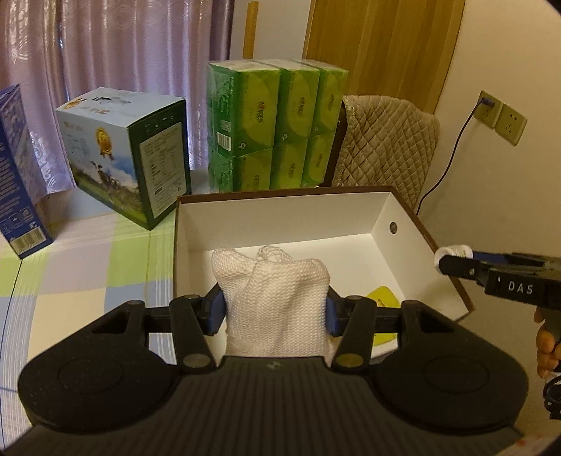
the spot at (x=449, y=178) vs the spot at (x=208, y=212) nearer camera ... The spot at (x=208, y=212).
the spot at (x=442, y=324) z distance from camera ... 7.3 cm.
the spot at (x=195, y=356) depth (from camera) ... 6.2 cm.
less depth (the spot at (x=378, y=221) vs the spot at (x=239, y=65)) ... The spot at (x=239, y=65).
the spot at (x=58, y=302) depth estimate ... 29.6 cm.
